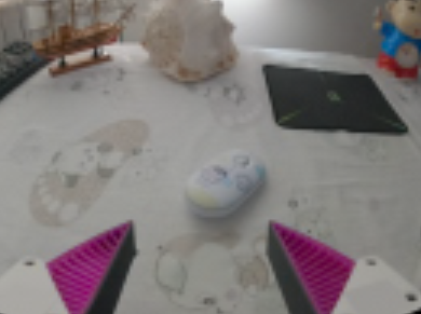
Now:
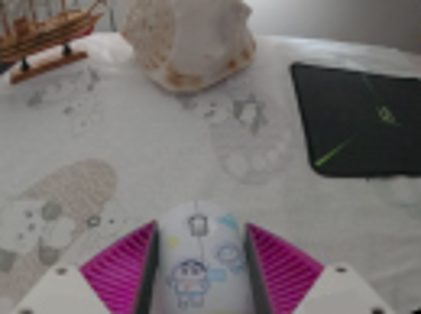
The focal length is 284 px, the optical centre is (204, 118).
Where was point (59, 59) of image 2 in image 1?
[90, 60]
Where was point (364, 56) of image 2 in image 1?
[322, 60]
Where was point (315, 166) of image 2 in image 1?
[279, 122]
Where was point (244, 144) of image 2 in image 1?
[231, 110]
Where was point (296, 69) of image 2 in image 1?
[267, 68]
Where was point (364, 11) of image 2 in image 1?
[328, 27]
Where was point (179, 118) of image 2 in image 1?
[187, 96]
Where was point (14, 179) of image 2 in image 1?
[71, 133]
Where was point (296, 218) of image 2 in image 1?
[266, 148]
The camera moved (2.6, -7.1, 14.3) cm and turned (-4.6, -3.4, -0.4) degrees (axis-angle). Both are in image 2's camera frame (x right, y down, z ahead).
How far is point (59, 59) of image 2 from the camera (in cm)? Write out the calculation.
Match in image 1: (90, 60)
Lens distortion: too large to triangulate
Estimated depth ≈ 38.6 cm
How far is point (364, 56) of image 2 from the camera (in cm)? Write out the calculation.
Match in image 1: (322, 60)
Lens distortion: too large to triangulate
Estimated depth ≈ 42.9 cm
